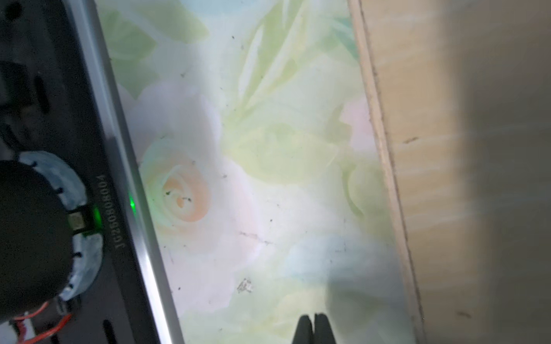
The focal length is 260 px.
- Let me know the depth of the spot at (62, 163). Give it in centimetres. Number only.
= 13.1
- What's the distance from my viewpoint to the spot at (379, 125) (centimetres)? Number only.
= 8.2
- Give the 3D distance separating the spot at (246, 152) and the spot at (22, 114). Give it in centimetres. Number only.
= 10.8
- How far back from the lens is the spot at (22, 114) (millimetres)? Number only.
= 137
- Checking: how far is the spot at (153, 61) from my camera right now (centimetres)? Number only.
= 12.3
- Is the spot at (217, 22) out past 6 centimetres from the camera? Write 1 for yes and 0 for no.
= 1
